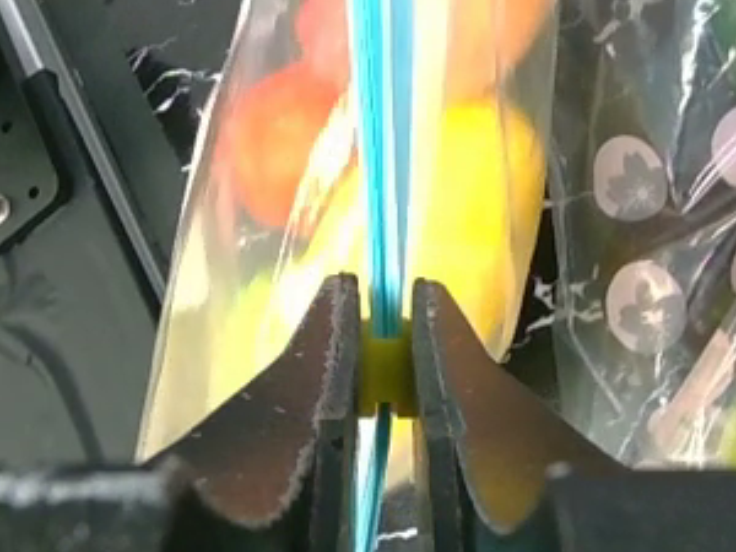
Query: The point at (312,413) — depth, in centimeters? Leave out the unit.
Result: 9.4
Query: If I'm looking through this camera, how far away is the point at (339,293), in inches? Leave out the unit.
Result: 5.4
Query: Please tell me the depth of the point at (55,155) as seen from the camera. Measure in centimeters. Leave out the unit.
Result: 44.9
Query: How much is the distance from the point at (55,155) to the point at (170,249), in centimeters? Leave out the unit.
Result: 7.7
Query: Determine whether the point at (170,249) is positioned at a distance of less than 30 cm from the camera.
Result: no
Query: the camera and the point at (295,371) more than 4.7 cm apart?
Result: yes
